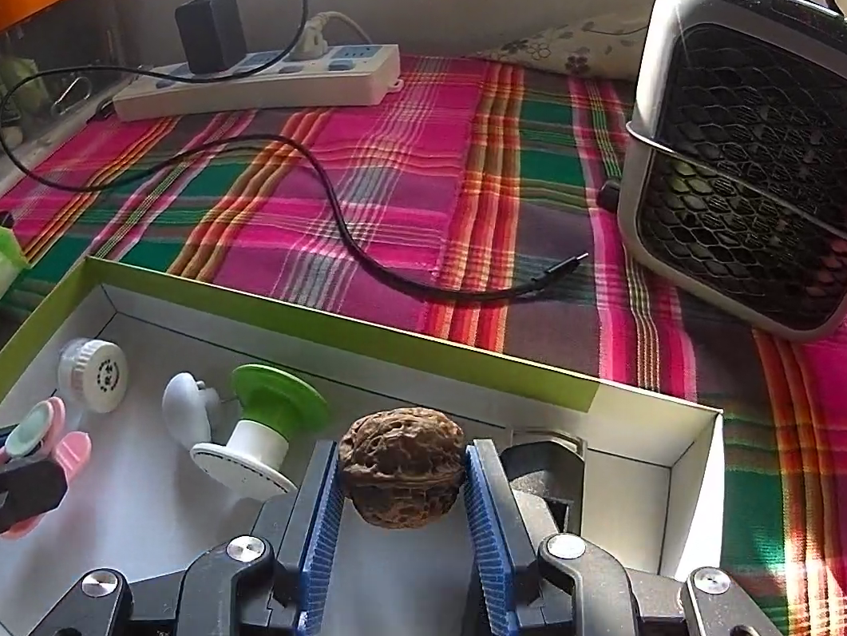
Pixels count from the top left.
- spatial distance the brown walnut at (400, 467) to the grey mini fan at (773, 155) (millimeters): 157
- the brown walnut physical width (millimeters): 29
